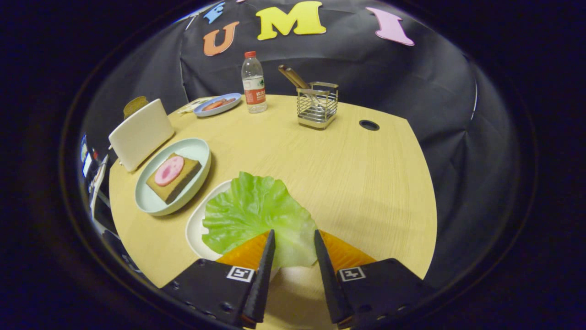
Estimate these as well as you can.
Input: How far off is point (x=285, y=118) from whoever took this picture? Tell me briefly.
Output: That's 38.3 cm.
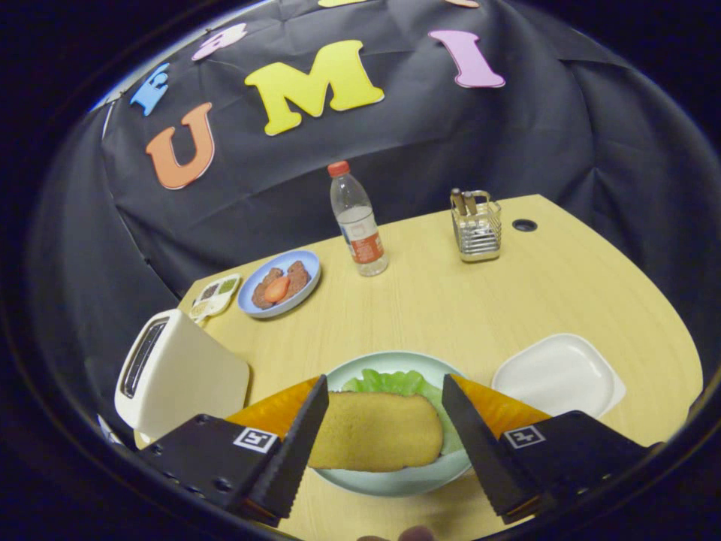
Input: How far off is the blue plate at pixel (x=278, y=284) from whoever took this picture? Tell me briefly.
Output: That's 48.0 cm.
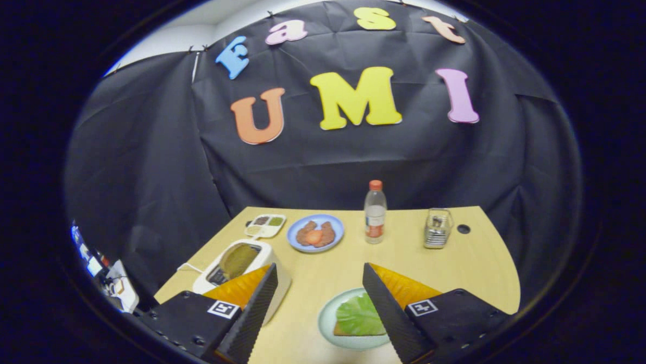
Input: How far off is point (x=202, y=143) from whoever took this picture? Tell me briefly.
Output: That's 88.4 cm.
